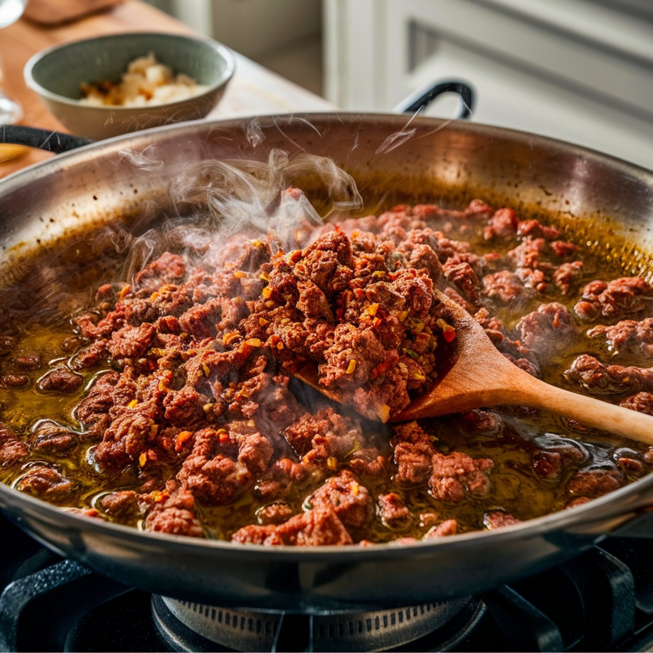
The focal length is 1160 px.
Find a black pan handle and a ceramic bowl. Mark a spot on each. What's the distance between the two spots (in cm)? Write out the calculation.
Black pan handle: pixel (436, 92), depth ≈ 68.8 cm
Ceramic bowl: pixel (115, 61), depth ≈ 82.0 cm
Gap across the image ≈ 22.0 cm
Depth gap = 82.0 - 68.8 = 13.2 cm
Total distance = sqrt(gap across the image^2 + depth gap^2) = sqrt(22.0^2 + 13.2^2) = 25.7 cm
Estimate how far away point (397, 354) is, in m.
0.559
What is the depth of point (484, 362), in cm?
56.7
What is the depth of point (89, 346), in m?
0.608
